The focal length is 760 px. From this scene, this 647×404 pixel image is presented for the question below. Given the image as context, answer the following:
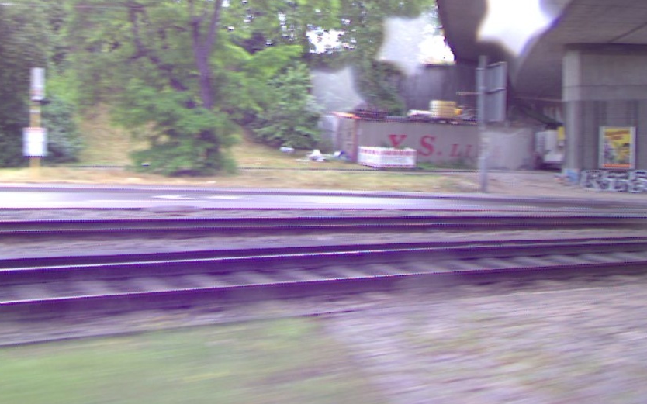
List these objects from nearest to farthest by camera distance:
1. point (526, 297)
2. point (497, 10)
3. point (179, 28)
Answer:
1. point (526, 297)
2. point (179, 28)
3. point (497, 10)

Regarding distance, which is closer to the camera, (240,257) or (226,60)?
(240,257)

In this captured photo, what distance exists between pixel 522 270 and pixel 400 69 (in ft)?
181

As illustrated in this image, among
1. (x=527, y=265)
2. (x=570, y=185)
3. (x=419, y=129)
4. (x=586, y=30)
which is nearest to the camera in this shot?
(x=527, y=265)

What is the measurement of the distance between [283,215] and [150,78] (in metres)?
17.6

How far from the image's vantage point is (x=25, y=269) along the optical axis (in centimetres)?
776

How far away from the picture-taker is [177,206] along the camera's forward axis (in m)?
14.5

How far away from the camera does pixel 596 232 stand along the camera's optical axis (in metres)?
13.8

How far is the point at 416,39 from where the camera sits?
58.2m

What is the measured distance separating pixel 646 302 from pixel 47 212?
9.40 m

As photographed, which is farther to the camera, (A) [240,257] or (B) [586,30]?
(B) [586,30]

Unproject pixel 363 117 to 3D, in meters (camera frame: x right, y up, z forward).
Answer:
(2.21, 4.79, 45.61)

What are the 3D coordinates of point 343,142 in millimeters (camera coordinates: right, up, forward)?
(1068, 3457, 46218)

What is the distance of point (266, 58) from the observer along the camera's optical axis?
32.0 metres

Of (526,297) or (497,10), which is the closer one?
(526,297)

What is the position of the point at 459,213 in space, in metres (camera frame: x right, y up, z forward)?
(2.72, -0.21, 16.56)

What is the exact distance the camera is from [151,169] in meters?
27.2

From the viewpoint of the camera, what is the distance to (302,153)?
4534 centimetres

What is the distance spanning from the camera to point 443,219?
14493mm

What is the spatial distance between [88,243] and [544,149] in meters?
45.0

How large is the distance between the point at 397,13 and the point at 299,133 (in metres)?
10.0

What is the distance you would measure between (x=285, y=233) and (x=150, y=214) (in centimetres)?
287

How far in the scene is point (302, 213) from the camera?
14.8m
